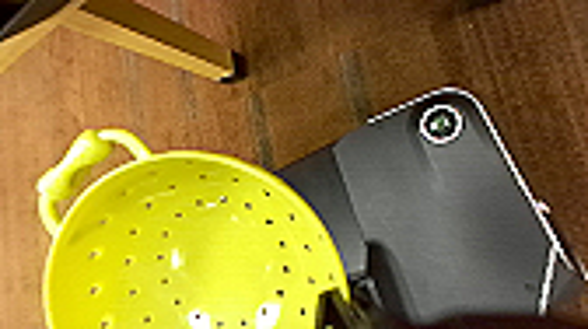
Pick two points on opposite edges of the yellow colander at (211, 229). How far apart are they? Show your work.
Physical span ~ 13.2 cm
Edges: (50, 229), (323, 229)
Span in the image = 323 - 50 = 273 px
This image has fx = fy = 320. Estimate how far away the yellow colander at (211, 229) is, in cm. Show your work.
Depth = focal length * physical span / span in the image = 320 * 13.2 / 273 = 15.5 cm
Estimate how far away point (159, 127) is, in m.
1.218
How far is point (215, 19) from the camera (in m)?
1.064
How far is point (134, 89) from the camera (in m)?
1.309
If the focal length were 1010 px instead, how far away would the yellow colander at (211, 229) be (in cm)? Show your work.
Depth = focal length * physical span / span in the image = 1010 * 13.2 / 273 = 48.8 cm
